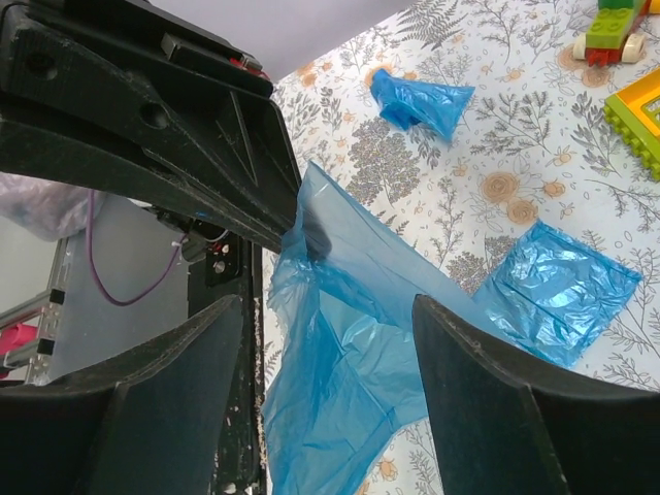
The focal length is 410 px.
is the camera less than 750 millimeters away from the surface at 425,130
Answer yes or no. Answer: Yes
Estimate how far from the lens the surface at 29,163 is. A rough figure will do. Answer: 5 inches
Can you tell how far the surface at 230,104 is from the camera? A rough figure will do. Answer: 7 inches
